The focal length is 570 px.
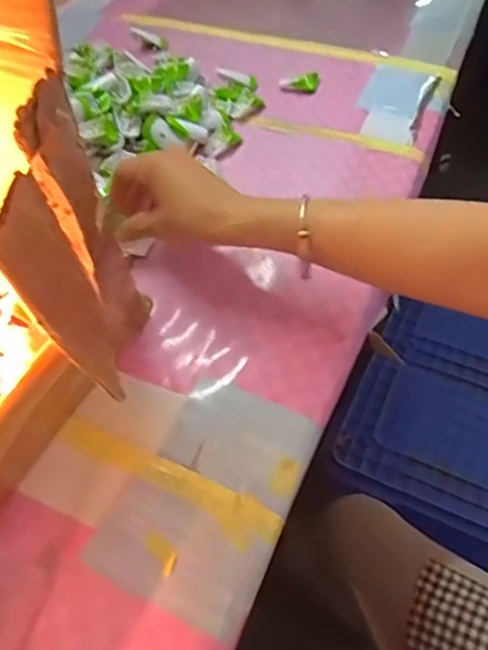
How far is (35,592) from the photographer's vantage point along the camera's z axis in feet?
1.191

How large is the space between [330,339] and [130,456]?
0.557 feet

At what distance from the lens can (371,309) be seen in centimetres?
46.6

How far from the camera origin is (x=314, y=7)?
2.663 ft

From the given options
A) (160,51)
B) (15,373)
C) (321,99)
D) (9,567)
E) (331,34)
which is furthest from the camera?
(331,34)

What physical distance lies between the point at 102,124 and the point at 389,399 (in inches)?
21.86

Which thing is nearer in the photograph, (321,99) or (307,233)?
(307,233)

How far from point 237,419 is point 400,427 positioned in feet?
1.535

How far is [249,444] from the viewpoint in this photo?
1.329ft

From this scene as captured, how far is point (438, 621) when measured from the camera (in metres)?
0.533

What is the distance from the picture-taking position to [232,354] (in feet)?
1.478

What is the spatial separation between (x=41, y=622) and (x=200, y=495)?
112 mm

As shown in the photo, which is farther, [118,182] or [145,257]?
[145,257]

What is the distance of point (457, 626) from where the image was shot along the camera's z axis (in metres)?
0.524

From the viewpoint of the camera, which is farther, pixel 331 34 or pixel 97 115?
pixel 331 34

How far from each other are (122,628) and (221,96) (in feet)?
1.685

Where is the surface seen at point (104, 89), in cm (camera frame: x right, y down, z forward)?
(-13.9, -23.7, 56.5)

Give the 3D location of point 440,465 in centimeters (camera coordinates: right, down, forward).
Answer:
(26.9, 19.1, 78.2)

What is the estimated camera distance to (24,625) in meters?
0.353

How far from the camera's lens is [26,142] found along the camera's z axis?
28.4cm

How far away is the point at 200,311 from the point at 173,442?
0.118m

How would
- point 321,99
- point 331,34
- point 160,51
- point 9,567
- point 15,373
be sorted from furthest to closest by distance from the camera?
point 331,34 > point 160,51 > point 321,99 > point 15,373 > point 9,567

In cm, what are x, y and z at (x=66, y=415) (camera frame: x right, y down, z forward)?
(-12.5, 6.3, 42.2)
